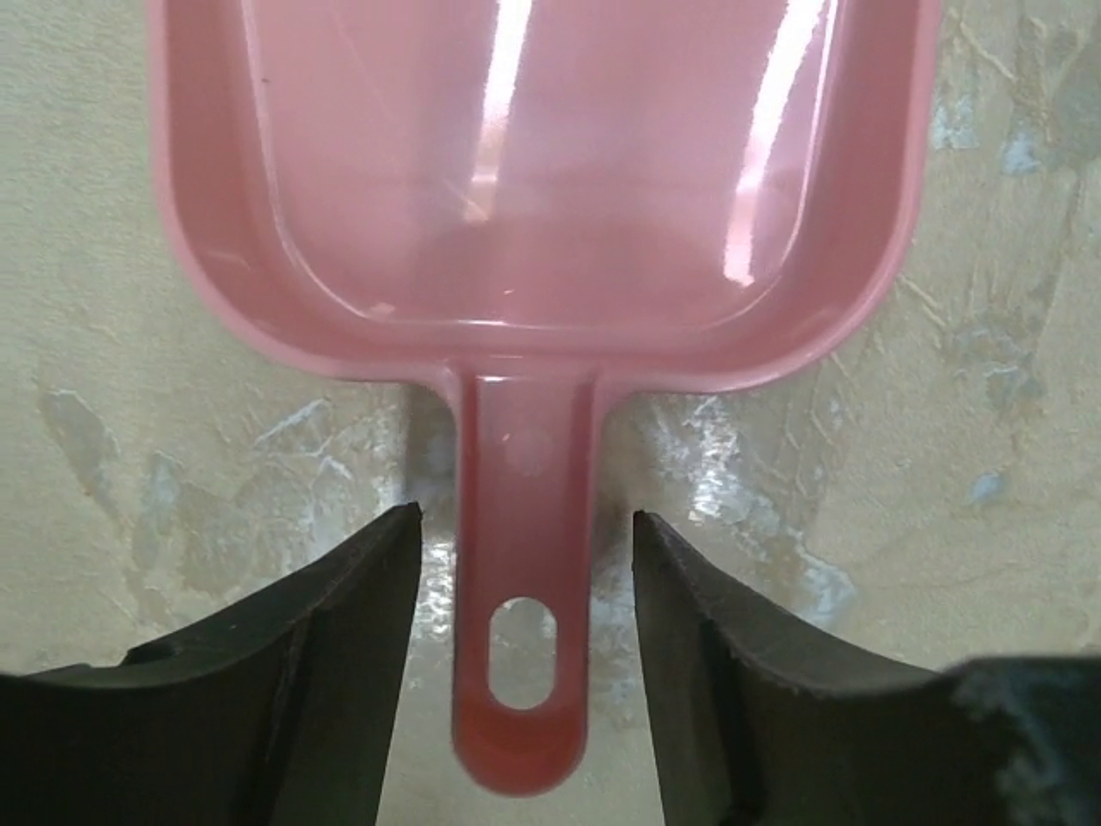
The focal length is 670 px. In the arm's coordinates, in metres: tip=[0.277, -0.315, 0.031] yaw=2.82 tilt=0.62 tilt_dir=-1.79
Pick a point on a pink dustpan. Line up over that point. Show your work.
Pink dustpan: at (541, 210)
Spot straight below the gripper: (524, 529)
Gap right in the image ≈ 0.003 m
Gap up in the image ≈ 0.068 m
Image right, in the arm's axes = (cos(yaw), sin(yaw)) = (cos(2.82), sin(2.82)) = (-0.949, 0.316)
Image up, in the arm's axes = (-sin(yaw), cos(yaw)) = (-0.316, -0.949)
Move = gap right × image right + gap up × image up = 0.003 × (-0.949, 0.316) + 0.068 × (-0.316, -0.949) = (-0.024, -0.064) m
Goal = tip + move = (0.277, -0.315) + (-0.024, -0.064) = (0.253, -0.379) m
Length of the move = √((-0.024)² + (-0.064)²) = 0.068 m
Lined up before the move (within 0.02 m)? 0.068 ≥ 0.02, so no
